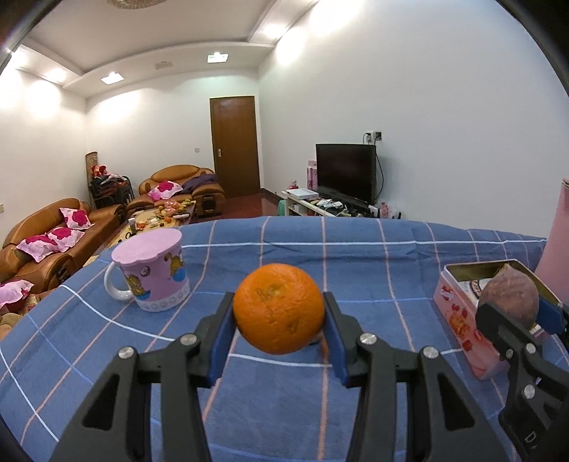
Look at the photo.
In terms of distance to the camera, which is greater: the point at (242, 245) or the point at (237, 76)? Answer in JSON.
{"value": "point at (237, 76)"}
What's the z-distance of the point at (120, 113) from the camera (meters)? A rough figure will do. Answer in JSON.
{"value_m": 2.8}
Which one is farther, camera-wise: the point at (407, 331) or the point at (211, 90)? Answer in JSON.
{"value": "point at (211, 90)"}
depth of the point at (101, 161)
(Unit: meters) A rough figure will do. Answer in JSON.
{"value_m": 2.9}
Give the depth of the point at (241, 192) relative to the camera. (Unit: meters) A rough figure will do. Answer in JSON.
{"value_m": 4.3}
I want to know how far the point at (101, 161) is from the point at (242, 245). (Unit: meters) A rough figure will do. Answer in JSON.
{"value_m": 4.5}
